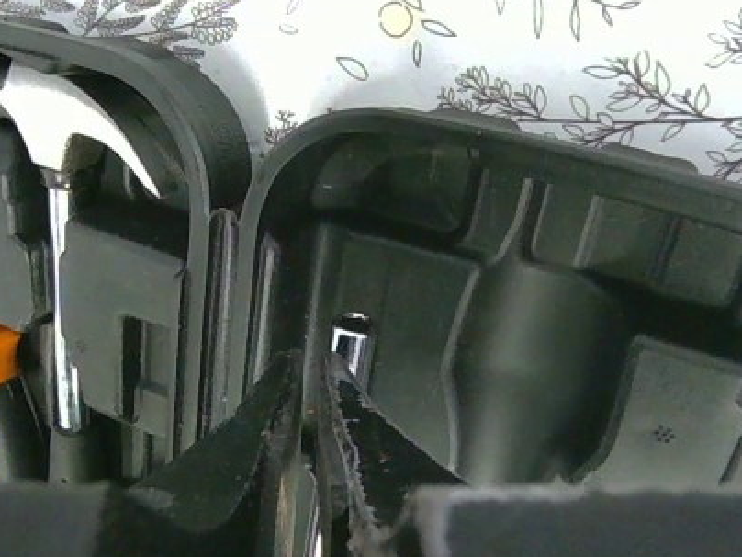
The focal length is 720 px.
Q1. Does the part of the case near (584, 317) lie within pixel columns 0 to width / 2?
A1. No

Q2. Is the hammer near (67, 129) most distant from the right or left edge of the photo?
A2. Right

